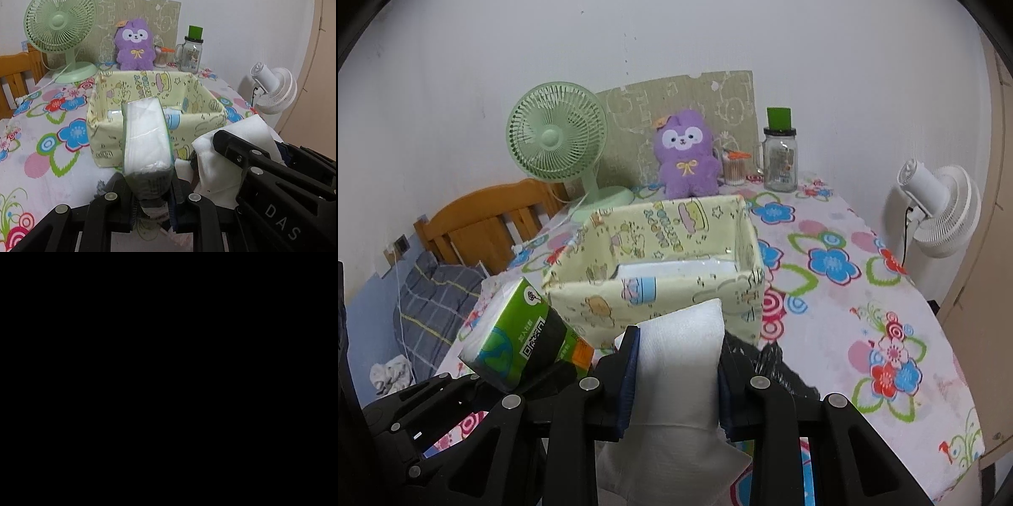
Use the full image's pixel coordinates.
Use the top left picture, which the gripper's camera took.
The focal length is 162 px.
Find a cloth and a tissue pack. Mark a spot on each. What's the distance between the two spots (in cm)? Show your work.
Cloth: pixel (212, 163), depth ≈ 12.4 cm
Tissue pack: pixel (147, 136), depth ≈ 8.0 cm
Difference across the image ≈ 5.9 cm
Depth difference = 12.4 - 8.0 = 4.4 cm
Straight-line distance = sqrt(difference across the image^2 + depth difference^2) = sqrt(5.9^2 + 4.4^2) = 7.4 cm
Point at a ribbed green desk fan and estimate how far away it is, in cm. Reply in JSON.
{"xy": [60, 27], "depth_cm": 32.2}
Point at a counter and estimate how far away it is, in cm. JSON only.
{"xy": [43, 150], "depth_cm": 25.2}
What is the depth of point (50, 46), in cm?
35.2
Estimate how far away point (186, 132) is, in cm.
21.4
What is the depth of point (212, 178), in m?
0.123
